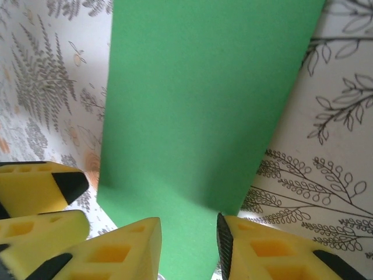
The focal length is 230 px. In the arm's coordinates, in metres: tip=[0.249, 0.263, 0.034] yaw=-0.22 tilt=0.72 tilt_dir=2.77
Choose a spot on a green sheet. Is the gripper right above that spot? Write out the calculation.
Green sheet: pixel (198, 99)
Spot straight below the gripper: (211, 209)
Gap right in the image ≈ -0.009 m
Gap up in the image ≈ 0.049 m
Image right, in the arm's axes = (cos(yaw), sin(yaw)) = (cos(-0.22), sin(-0.22)) = (0.976, -0.218)
Image up, in the arm's axes = (-sin(yaw), cos(yaw)) = (0.218, 0.976)
Move = gap right · image right + gap up · image up = -0.009 · (0.976, -0.218) + 0.049 · (0.218, 0.976) = (0.002, 0.050) m
New position = tip + move = (0.249, 0.263) + (0.002, 0.050) = (0.251, 0.313) m
Distance to move = √(0.002² + 0.050²) = 0.050 m
Lined up (within 0.02 m)? 0.050 ≥ 0.02, so no
